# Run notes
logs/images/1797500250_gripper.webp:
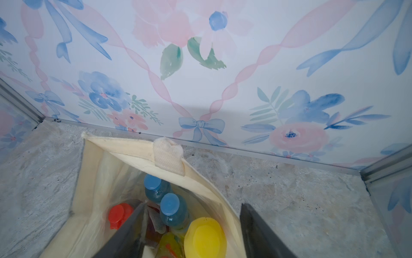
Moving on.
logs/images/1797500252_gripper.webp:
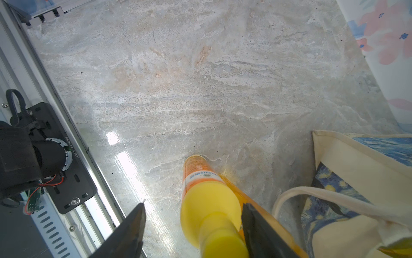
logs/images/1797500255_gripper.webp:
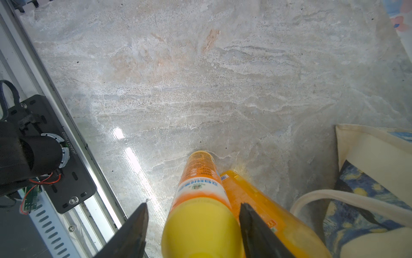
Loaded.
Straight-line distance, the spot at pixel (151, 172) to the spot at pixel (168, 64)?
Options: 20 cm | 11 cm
20 cm

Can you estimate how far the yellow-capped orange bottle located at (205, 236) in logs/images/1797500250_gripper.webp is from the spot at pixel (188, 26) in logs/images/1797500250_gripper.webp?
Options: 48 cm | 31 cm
31 cm

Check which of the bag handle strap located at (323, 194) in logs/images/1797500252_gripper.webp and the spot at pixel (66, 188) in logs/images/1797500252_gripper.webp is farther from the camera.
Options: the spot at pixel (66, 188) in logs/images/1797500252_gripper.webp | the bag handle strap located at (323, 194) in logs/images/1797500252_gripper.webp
the spot at pixel (66, 188) in logs/images/1797500252_gripper.webp

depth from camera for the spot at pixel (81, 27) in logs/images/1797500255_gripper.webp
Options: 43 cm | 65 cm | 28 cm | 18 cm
28 cm

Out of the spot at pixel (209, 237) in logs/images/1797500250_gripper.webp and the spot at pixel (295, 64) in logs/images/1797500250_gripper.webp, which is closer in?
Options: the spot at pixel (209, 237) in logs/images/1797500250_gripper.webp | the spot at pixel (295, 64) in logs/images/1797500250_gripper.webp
the spot at pixel (209, 237) in logs/images/1797500250_gripper.webp

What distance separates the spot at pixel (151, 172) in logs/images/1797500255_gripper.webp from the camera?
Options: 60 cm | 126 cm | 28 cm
28 cm

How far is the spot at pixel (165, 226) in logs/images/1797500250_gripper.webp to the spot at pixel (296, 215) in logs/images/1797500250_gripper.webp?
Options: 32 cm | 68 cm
32 cm

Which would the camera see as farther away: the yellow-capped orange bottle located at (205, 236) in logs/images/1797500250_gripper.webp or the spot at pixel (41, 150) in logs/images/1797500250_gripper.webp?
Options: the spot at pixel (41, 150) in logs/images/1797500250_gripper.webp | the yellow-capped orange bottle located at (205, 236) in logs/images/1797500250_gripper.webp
the spot at pixel (41, 150) in logs/images/1797500250_gripper.webp

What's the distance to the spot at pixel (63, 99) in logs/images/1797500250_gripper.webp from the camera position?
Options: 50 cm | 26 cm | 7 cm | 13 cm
50 cm

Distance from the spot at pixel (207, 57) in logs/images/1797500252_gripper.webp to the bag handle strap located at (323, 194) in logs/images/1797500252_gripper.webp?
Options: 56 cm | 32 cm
32 cm

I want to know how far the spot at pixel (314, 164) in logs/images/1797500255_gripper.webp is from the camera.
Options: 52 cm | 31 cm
31 cm

